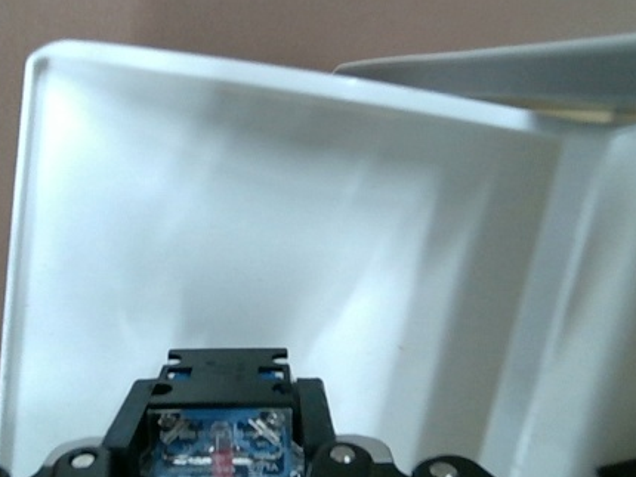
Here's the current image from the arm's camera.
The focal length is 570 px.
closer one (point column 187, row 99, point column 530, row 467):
point column 187, row 99
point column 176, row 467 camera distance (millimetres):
127
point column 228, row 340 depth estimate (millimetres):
234
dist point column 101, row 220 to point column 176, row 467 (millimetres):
110
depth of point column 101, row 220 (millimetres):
207
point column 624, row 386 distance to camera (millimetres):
284
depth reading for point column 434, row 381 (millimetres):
265
